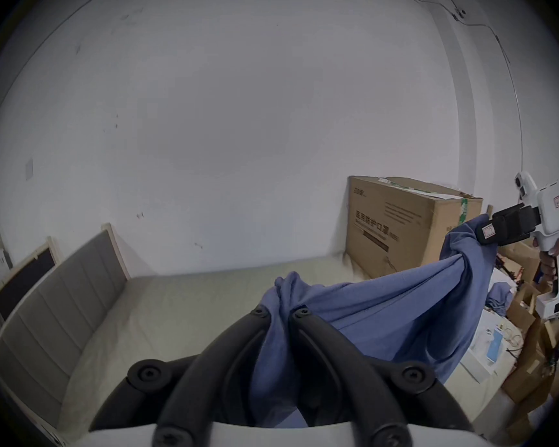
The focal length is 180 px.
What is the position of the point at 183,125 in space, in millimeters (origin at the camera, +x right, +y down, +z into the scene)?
(-494, -503, 774)

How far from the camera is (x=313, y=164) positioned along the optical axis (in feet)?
3.19

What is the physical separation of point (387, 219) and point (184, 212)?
3.381 ft

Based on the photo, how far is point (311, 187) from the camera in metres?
1.02

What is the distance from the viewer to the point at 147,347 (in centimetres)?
49.7

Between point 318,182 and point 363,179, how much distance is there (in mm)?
251

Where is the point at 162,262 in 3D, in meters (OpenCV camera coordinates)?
(-0.737, 0.245, 0.986)

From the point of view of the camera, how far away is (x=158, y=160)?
0.81 metres

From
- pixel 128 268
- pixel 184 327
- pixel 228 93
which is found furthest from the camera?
pixel 128 268

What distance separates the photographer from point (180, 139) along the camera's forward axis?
79.5 centimetres

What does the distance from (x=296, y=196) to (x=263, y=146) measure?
12.97 inches

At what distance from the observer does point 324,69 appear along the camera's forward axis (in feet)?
2.58

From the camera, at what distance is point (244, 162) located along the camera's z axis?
35.59 inches

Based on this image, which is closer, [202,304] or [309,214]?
[202,304]

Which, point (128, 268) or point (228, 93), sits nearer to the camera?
point (228, 93)

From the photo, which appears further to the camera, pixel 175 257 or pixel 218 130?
pixel 175 257

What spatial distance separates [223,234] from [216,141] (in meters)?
0.51

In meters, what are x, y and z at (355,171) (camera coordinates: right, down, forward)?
(0.465, -0.318, 1.034)

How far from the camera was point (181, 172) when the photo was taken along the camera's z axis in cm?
85.5

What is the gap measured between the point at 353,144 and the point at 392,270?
29.15 inches

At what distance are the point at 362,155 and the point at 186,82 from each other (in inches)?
43.10

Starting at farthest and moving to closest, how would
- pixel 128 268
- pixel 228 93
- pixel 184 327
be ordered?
pixel 128 268
pixel 228 93
pixel 184 327

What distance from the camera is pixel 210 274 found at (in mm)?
1011
